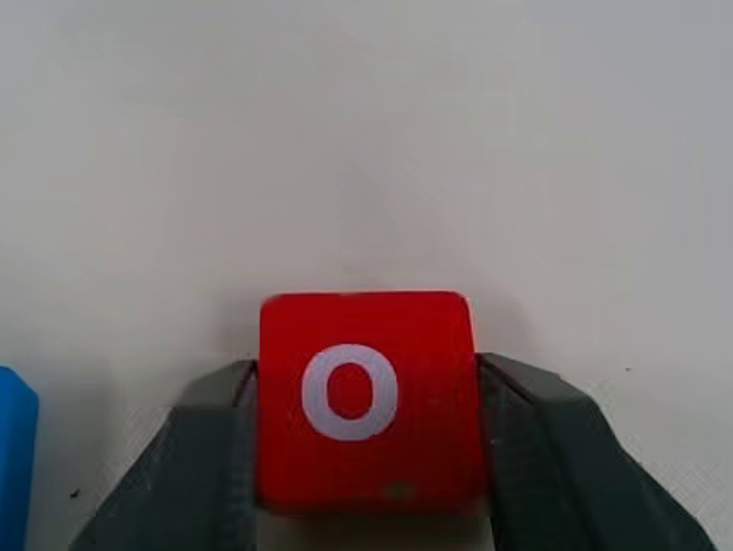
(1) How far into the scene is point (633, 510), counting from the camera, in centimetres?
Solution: 6.3
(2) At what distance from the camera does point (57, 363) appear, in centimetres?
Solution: 10.6
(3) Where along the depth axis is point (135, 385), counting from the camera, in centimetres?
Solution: 10.6
